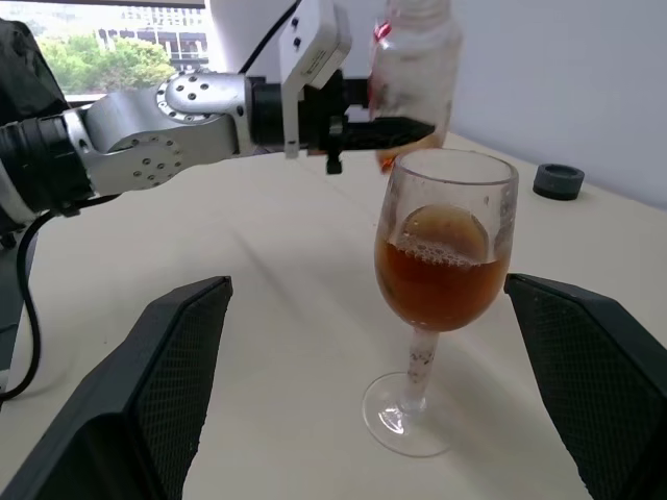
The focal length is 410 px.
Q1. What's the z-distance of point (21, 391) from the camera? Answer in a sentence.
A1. Measured from the camera, point (21, 391) is 29 centimeters away.

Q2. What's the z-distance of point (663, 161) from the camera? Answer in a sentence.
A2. Measured from the camera, point (663, 161) is 55 centimeters away.

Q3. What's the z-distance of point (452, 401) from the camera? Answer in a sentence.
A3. Measured from the camera, point (452, 401) is 28 centimeters away.

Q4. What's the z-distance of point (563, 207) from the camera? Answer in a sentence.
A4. Measured from the camera, point (563, 207) is 56 centimeters away.

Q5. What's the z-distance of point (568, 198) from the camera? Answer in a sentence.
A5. Measured from the camera, point (568, 198) is 58 centimeters away.

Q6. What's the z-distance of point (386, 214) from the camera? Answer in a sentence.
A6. Measured from the camera, point (386, 214) is 20 centimeters away.

